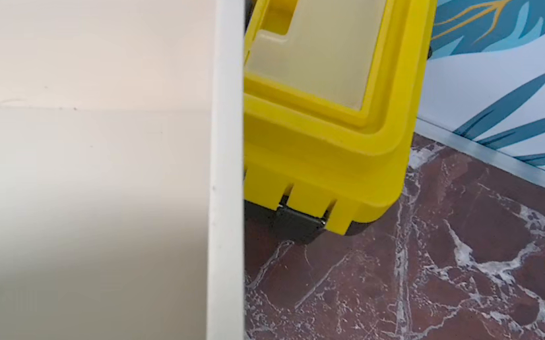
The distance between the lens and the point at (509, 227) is 457 millimeters.
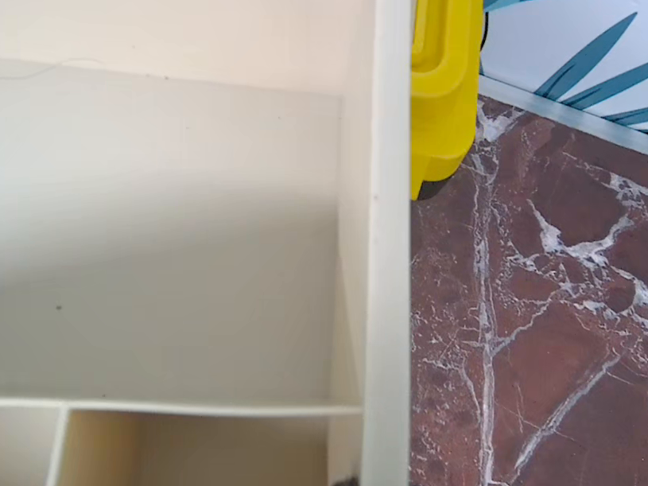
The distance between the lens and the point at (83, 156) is 156 millimeters.
